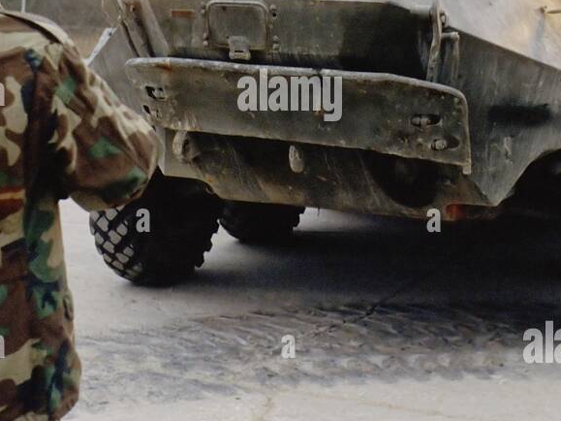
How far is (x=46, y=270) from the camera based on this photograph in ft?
8.78

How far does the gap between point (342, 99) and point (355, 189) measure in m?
0.51

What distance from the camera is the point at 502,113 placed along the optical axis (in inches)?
201

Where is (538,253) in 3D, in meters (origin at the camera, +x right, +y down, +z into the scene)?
(1.43, 0.24, 7.53)

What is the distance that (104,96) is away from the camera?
8.77ft

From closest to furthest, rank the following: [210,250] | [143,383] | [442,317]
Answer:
1. [143,383]
2. [442,317]
3. [210,250]

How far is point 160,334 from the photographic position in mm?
5745

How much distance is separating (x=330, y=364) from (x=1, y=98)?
303 centimetres

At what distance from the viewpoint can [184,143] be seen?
5574 mm

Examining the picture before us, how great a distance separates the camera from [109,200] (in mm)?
2716

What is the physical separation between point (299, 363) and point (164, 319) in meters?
0.87

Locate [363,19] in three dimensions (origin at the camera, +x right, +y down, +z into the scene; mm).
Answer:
(309, -706, 4992)

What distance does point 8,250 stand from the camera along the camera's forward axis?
2595 mm

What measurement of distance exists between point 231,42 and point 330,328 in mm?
1370

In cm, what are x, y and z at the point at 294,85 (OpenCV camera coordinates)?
(5, -47, 513)

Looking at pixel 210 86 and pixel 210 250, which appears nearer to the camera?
pixel 210 86

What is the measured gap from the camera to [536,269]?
709 centimetres

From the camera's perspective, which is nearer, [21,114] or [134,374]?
[21,114]

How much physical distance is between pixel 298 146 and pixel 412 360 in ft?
3.15

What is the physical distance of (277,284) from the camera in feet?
21.9

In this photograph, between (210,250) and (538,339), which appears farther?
(210,250)

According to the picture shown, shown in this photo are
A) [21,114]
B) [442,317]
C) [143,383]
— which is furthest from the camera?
[442,317]
